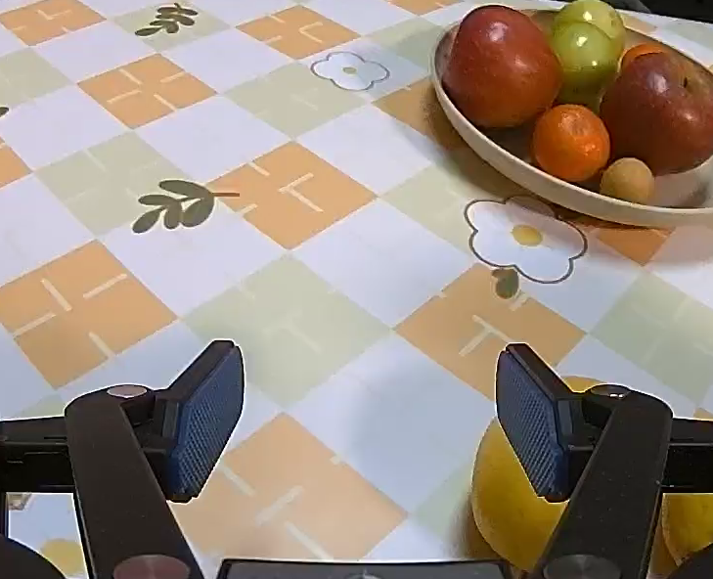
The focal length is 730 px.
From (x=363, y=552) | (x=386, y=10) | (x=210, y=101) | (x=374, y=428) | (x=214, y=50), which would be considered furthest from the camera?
(x=386, y=10)

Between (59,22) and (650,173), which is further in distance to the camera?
(59,22)

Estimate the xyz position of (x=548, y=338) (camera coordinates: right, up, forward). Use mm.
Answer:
(75, -21, 282)

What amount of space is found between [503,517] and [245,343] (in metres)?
0.12

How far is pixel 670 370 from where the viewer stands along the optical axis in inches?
10.85

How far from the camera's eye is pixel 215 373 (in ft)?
0.44

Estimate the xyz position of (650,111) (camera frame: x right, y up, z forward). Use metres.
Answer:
(0.139, 0.081, 0.318)

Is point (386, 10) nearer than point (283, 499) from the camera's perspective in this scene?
No

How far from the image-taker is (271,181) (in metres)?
0.33

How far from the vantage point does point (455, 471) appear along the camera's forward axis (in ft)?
0.78

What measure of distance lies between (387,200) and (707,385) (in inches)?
6.35

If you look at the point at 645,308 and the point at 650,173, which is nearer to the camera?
the point at 645,308

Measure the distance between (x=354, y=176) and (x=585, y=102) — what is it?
0.449ft

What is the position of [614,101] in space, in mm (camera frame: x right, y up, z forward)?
(125, 88, 329)

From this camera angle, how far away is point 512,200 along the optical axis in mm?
338

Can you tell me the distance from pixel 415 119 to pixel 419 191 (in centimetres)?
5.8

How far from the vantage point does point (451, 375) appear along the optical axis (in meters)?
0.27

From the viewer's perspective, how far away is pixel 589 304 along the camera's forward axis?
29.7 centimetres

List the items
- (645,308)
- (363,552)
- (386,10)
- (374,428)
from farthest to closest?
(386,10), (645,308), (374,428), (363,552)

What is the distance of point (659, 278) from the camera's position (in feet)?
1.02

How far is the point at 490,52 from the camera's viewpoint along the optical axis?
0.32m

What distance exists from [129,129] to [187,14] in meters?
0.13

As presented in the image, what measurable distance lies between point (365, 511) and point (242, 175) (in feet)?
0.55
